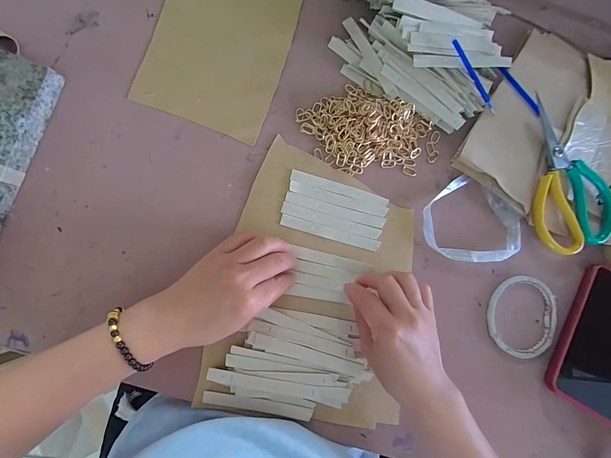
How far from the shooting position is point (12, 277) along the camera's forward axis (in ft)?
0.988

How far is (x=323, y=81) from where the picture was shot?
0.360 meters

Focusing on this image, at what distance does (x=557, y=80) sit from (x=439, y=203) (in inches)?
8.89

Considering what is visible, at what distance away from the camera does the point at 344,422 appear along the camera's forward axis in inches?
12.64

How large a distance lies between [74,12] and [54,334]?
0.347 m

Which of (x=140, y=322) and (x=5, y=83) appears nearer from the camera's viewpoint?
(x=140, y=322)

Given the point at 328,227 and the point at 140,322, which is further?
the point at 328,227

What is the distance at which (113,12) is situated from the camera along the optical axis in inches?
13.34

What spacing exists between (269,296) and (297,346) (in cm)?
7.8

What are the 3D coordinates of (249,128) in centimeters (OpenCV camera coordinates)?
(-6.4, -11.6, 34.2)

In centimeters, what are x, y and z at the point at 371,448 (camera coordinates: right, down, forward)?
(7.2, 23.9, 32.6)

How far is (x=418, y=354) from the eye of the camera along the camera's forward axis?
267 millimetres

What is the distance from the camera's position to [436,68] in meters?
0.342

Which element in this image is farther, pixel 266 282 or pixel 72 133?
pixel 72 133

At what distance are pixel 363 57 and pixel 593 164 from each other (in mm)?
314

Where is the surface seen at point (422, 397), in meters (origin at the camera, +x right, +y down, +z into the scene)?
(0.104, 0.150, 0.267)

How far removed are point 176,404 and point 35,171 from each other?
11.43 inches

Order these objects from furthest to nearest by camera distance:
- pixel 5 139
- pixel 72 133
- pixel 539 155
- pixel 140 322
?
pixel 539 155 > pixel 72 133 > pixel 5 139 > pixel 140 322

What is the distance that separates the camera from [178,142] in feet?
1.090

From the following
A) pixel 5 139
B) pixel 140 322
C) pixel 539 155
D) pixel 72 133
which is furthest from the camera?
pixel 539 155

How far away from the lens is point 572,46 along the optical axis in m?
0.397

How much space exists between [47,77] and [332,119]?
0.296 meters

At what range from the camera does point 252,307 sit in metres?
0.256
